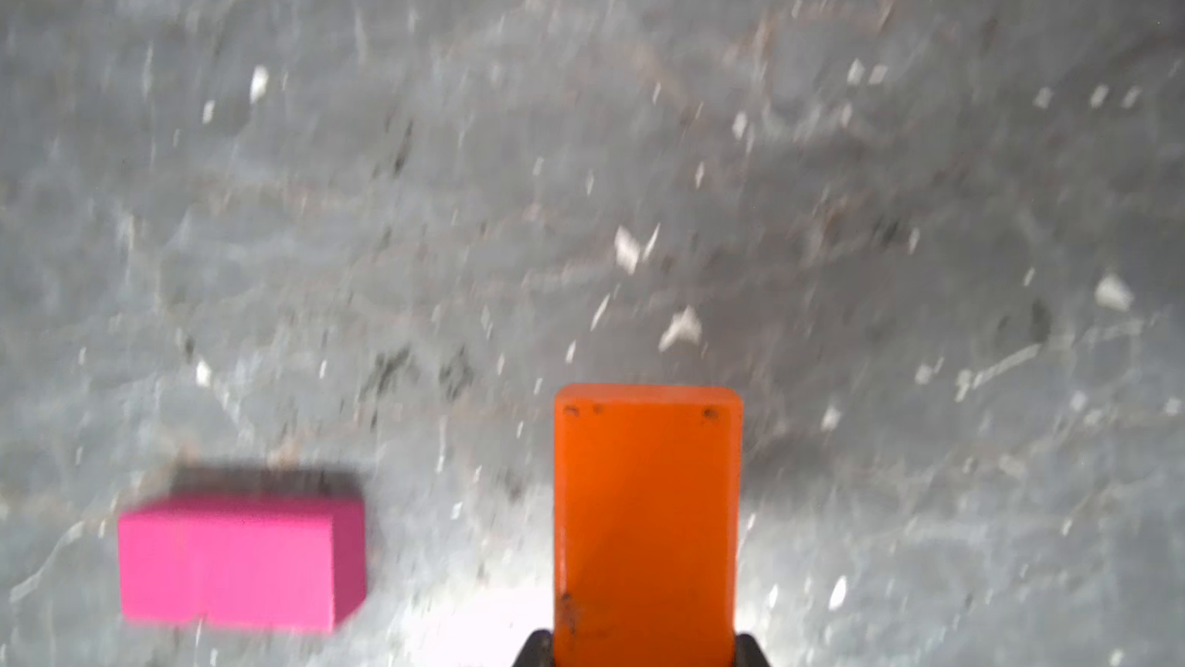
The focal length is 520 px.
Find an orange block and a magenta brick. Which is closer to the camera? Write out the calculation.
Orange block: pixel (645, 441), depth ≈ 8.0 cm
Magenta brick: pixel (259, 563), depth ≈ 13.6 cm
Compare the depths: 8.0 < 13.6
Closer: orange block
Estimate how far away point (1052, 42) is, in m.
0.13
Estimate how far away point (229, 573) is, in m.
0.14
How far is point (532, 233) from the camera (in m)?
0.14
